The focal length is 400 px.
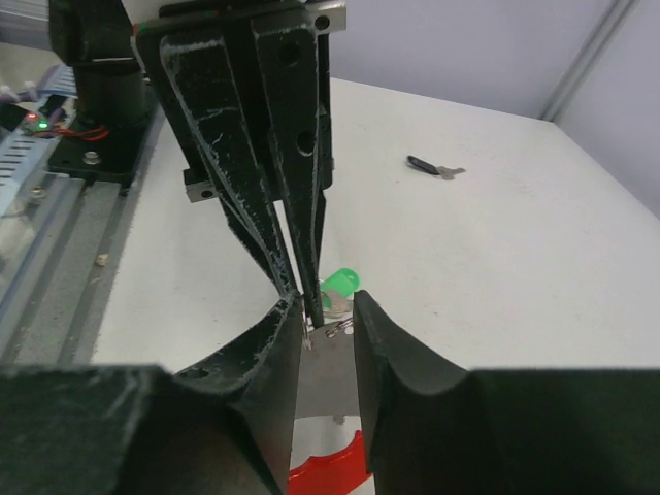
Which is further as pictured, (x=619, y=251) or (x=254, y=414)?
(x=619, y=251)

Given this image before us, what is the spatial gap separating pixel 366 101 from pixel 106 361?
20.83 inches

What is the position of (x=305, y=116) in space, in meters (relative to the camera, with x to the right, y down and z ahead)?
(-0.010, -0.051, 0.152)

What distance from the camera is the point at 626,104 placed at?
2.230 feet

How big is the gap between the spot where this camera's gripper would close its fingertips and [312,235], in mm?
31

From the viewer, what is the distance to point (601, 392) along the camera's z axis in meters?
0.033

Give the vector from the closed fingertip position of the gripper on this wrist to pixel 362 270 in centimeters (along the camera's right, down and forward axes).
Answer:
(2.9, 0.0, 20.8)

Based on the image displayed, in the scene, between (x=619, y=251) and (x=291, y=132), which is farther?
(x=619, y=251)

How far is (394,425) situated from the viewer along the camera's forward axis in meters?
0.061

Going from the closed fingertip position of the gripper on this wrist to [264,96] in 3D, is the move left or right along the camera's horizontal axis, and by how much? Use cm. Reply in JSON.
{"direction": "left", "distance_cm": 2.4}

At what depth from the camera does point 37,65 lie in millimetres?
552

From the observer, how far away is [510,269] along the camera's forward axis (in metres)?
0.412

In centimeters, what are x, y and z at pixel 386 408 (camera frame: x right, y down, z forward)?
(0.9, 2.7, 6.7)

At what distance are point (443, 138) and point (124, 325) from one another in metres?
0.508

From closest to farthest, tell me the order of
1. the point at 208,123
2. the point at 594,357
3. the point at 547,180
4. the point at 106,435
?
the point at 106,435 → the point at 208,123 → the point at 594,357 → the point at 547,180

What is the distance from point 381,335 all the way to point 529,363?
0.931ft

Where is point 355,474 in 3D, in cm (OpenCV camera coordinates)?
(1.3, 12.2, 21.6)

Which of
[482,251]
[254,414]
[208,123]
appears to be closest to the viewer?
[254,414]

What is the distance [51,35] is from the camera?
13.30 inches

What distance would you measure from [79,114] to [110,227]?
0.496ft

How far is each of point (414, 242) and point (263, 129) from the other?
27.3 cm

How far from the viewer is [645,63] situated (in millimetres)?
657

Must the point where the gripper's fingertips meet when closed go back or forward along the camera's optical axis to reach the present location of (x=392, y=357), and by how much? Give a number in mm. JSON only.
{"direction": "back", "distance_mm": 65}

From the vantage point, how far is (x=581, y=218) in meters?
0.534

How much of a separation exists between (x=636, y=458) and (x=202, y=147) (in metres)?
0.157

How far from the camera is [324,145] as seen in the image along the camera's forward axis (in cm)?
19.4

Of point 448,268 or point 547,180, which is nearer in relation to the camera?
point 448,268
